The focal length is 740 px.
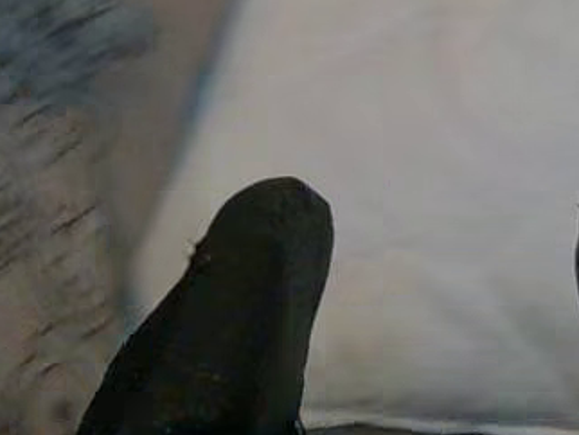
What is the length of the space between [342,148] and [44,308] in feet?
0.457

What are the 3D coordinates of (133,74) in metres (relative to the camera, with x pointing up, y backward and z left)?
(0.063, -0.330, 0.067)

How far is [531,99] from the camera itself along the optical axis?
313mm

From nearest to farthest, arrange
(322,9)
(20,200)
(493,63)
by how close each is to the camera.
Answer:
(20,200), (493,63), (322,9)

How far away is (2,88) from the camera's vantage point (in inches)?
10.66

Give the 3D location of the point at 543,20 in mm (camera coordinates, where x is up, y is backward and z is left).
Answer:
(93, -333, -121)

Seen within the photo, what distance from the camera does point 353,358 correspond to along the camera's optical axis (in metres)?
0.309

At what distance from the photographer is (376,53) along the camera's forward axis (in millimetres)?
357

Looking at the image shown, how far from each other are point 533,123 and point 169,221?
6.63 inches

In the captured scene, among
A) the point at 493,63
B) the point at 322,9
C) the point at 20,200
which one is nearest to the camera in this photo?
the point at 20,200

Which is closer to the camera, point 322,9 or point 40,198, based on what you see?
point 40,198

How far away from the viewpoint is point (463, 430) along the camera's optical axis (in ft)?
1.008

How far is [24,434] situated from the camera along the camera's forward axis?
0.268 m

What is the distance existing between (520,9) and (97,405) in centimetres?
32.3

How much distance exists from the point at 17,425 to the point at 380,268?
143mm

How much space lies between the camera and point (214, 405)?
0.063 m

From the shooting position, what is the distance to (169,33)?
14.10 inches

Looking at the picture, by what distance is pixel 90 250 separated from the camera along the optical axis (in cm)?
30.3

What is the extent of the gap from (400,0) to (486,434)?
0.214 meters

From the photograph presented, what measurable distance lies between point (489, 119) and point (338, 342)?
0.381ft

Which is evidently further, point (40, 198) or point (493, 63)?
point (493, 63)

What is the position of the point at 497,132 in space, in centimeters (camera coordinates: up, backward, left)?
(3.7, -31.1, -9.0)

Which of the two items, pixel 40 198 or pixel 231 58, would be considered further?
pixel 231 58
